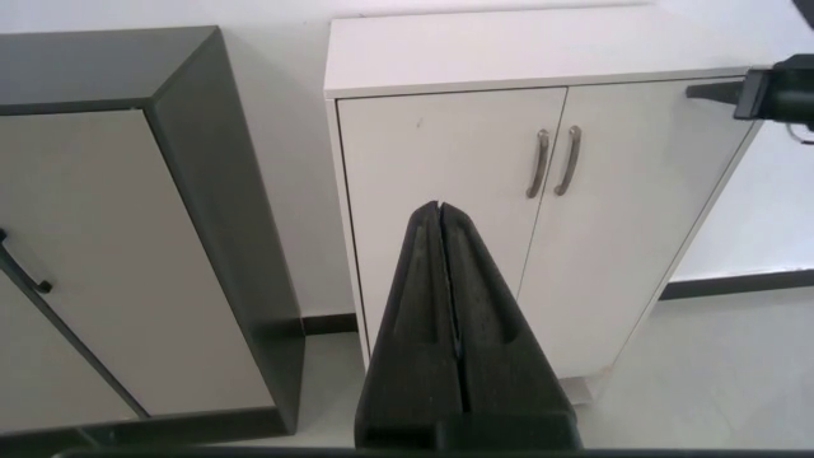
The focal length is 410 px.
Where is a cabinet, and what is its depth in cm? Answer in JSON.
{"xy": [534, 76], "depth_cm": 44.6}
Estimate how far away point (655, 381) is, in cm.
100.1
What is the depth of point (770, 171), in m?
0.93
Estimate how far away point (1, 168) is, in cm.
44.4
